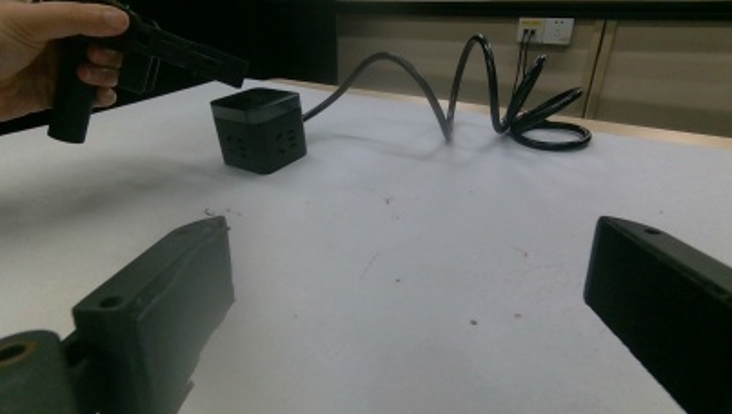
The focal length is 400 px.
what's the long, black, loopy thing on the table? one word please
cable
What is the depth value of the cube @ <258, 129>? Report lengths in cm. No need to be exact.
The camera is 32cm from the cube @ <258, 129>.
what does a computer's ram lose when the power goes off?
the data stored in it
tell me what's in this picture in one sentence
a black power cube with a coiled cord sits on a white table between two dark gripper fingers, while a hand holds a black object at the upper left.
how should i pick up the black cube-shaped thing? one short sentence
grip it by its sides and don't yank on the cord attached to it.
